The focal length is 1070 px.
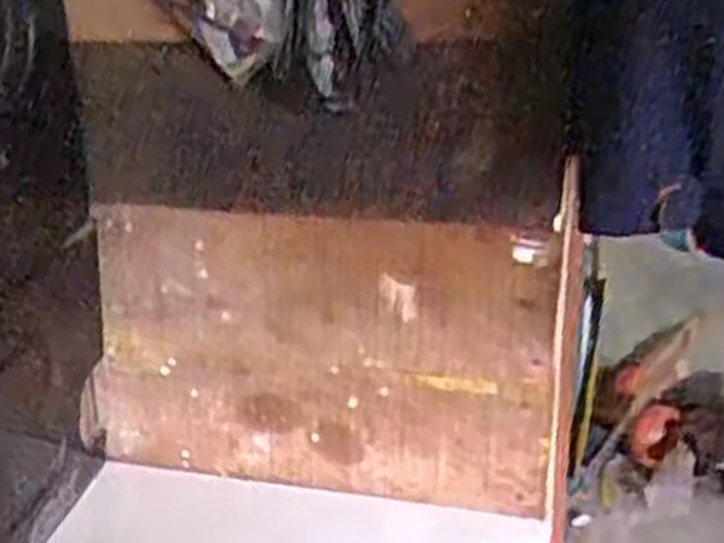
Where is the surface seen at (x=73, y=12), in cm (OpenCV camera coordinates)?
(-30.9, -27.9, 113.8)

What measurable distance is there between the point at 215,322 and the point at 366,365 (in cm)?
18.2

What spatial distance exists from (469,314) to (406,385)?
11.0cm

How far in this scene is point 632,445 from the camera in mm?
2433

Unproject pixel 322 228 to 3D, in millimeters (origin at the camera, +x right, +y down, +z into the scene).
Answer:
(-43, -45, 1150)

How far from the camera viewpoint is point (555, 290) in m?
1.123

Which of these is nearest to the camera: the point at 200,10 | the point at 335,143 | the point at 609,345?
the point at 200,10

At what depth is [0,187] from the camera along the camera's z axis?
47.38 inches

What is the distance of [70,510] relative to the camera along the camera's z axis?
119.0 centimetres

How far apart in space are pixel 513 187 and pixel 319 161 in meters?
0.247

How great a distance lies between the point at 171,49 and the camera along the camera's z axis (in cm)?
113.0

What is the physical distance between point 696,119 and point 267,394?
601 millimetres

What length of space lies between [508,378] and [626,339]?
152.5cm

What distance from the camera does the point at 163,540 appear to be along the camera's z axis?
47.45 inches

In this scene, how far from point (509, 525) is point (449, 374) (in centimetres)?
18.1

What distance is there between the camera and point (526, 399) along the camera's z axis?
1.191 m

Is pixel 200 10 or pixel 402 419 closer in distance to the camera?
pixel 200 10

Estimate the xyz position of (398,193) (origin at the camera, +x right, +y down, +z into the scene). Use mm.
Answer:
(36, -82, 1168)

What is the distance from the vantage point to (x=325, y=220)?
1150mm

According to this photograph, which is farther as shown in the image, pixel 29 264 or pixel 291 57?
pixel 29 264

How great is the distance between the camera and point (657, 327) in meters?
2.666

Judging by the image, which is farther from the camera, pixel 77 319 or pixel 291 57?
pixel 77 319

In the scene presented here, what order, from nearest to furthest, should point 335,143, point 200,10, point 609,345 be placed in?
point 200,10
point 335,143
point 609,345
